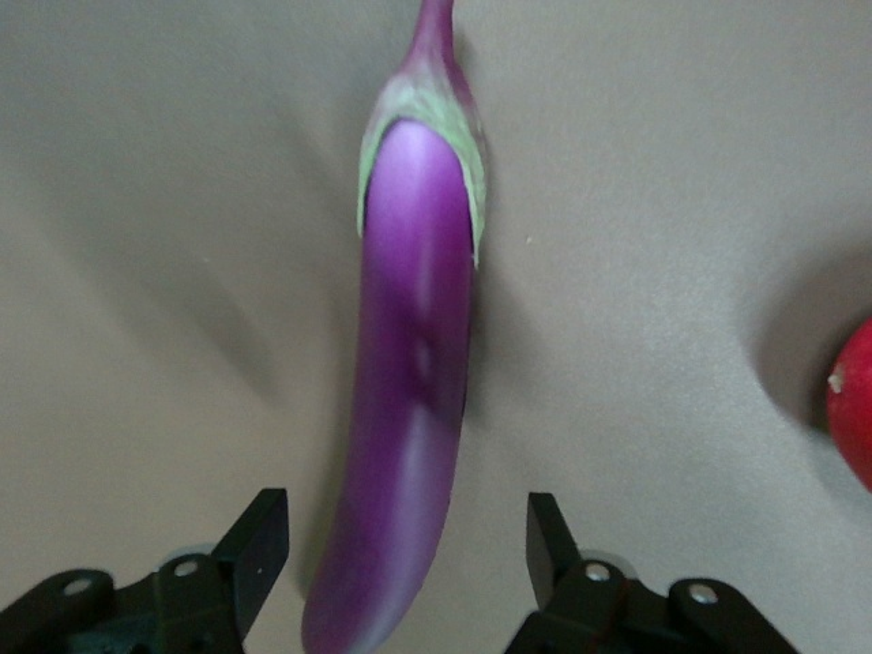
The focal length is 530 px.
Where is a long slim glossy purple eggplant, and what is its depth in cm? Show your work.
Position in the image: (413, 388)
Edge pixels: (359, 324), (469, 338)
Size in pixels = √((469 - 359)² + (338 - 324)²) = 111 px
Actual size ≈ 3.3 cm
Depth = focal length × actual size / size in pixels = 530 × 3.3 / 111 = 15.8 cm
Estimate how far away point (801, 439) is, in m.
0.186
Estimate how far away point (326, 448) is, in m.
0.210
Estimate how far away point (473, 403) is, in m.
0.197
